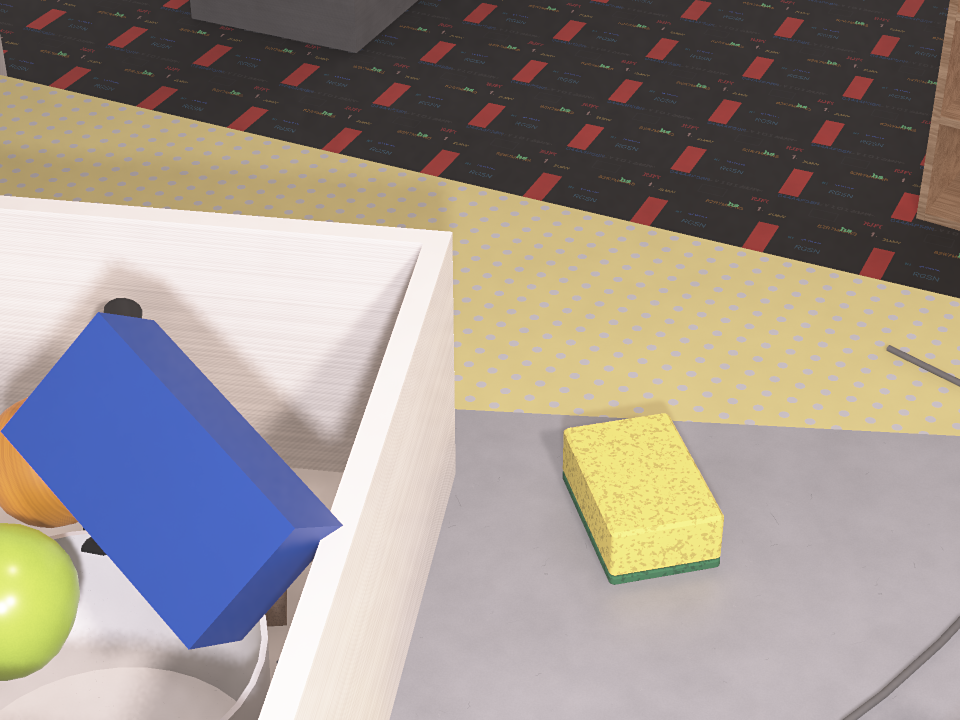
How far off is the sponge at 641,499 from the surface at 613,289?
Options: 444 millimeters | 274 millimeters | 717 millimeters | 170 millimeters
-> 274 millimeters
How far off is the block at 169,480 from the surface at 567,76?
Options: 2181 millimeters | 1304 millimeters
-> 2181 millimeters
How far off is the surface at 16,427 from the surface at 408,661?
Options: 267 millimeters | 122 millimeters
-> 267 millimeters
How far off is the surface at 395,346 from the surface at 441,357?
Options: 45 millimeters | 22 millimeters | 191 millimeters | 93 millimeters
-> 93 millimeters
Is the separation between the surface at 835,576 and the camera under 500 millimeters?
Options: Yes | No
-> No
